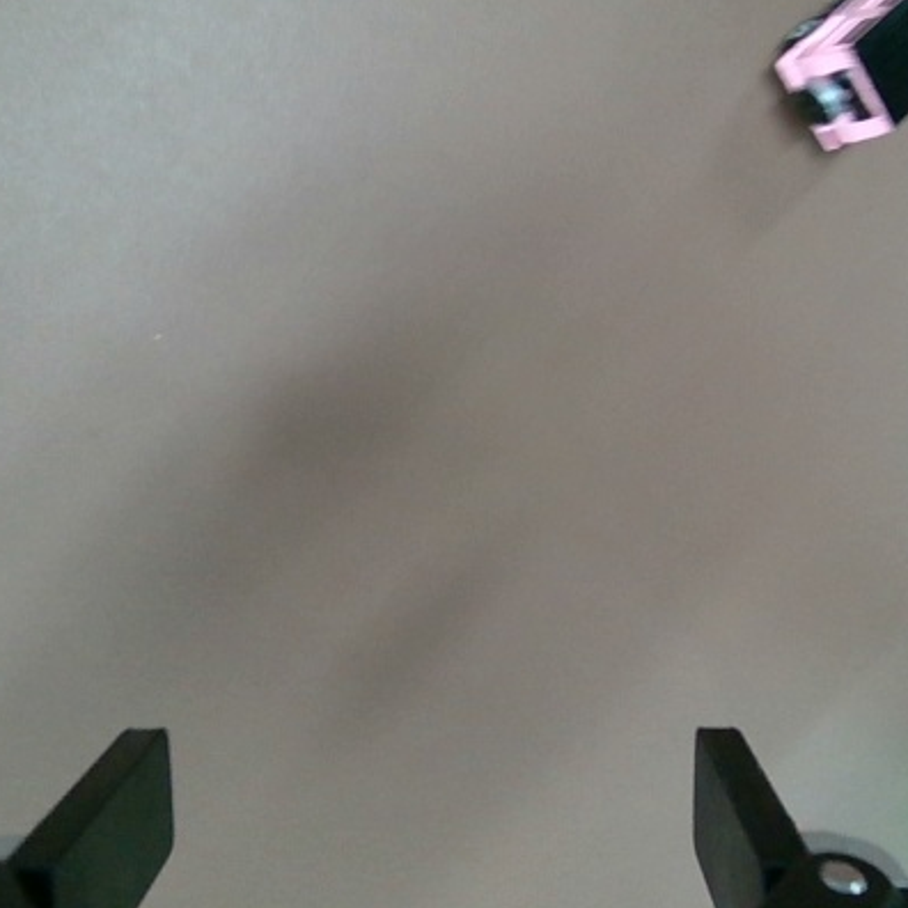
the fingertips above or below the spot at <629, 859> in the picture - above
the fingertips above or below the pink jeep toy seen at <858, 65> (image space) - below
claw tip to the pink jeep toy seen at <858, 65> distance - 32 cm
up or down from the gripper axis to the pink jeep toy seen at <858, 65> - up
